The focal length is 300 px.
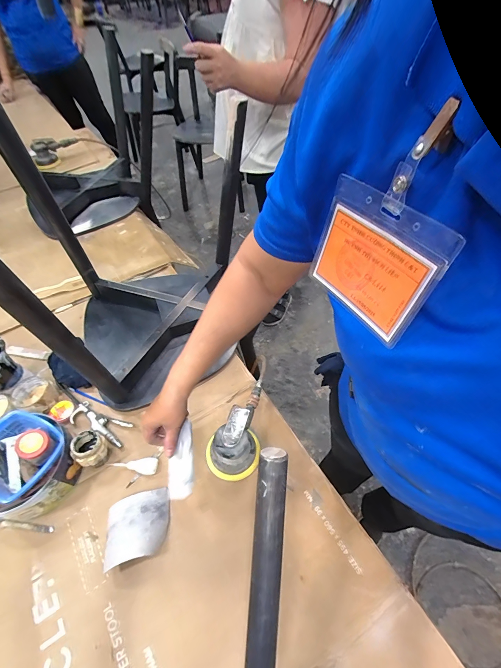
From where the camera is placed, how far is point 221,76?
0.781 m

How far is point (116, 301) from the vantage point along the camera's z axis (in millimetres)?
885

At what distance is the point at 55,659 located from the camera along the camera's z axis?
465 millimetres

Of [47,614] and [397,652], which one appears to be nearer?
[397,652]

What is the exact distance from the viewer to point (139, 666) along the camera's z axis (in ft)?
1.499

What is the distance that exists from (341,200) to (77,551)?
0.721m

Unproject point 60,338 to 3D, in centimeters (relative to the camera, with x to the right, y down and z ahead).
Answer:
(-30.1, 0.9, 48.7)

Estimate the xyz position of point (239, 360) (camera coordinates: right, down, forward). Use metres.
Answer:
(-0.026, 0.074, 0.790)

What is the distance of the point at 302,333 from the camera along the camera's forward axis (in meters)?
1.605

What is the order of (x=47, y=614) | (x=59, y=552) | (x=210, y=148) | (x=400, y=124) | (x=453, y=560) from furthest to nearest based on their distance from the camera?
(x=210, y=148), (x=453, y=560), (x=59, y=552), (x=47, y=614), (x=400, y=124)

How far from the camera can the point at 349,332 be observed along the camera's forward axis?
0.801 feet

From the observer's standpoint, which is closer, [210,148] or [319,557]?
[319,557]

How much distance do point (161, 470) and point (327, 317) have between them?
124.0 cm

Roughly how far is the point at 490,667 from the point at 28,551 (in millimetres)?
1352

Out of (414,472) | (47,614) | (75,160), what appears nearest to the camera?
(414,472)

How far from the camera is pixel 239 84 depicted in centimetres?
82.4

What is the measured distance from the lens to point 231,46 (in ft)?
3.047

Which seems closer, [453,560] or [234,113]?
[234,113]

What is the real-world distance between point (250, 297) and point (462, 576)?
4.255 ft

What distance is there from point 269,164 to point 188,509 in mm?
1103

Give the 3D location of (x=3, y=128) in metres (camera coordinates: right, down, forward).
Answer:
(-0.493, -0.408, 0.640)

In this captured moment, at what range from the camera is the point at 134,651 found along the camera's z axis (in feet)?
1.533

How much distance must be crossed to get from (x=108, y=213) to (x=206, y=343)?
97.4 cm
